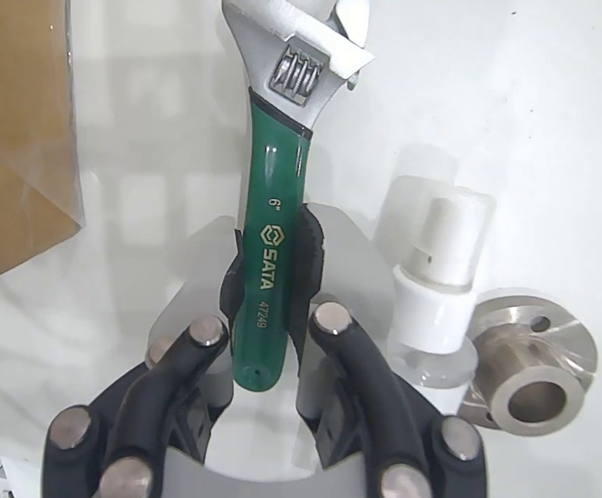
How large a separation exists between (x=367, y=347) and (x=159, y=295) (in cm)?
10.2

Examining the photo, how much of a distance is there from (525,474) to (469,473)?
0.14 meters

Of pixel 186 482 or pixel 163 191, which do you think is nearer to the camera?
pixel 186 482

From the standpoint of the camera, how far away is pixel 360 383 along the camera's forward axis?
75mm

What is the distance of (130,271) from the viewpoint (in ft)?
0.48

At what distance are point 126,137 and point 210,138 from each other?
0.105ft

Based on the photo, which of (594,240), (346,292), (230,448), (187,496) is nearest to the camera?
(187,496)

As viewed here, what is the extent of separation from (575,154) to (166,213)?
0.466 feet

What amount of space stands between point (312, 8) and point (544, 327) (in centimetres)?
13.6

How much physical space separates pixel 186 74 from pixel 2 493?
5.396ft

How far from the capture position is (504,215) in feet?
0.41

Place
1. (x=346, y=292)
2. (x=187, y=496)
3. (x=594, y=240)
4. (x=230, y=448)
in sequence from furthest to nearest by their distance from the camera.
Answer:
(x=230, y=448) > (x=594, y=240) > (x=346, y=292) > (x=187, y=496)

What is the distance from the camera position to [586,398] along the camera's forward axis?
149 mm

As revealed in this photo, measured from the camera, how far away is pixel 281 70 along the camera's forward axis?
10.0 centimetres

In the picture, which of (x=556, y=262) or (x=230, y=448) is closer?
(x=556, y=262)

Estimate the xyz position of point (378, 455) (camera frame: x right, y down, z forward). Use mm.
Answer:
(13, 35, 63)

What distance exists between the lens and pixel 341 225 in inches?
4.38

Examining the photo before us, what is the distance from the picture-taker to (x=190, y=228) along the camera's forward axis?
139 mm

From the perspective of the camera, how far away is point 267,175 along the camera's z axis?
11.0 cm

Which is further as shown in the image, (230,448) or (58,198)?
(230,448)

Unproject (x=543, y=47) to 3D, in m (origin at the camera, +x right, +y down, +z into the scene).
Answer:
(0.072, -0.060, 0.107)

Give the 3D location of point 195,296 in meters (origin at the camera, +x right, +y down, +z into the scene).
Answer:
(-0.029, 0.012, 0.096)

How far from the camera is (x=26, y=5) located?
0.318 feet
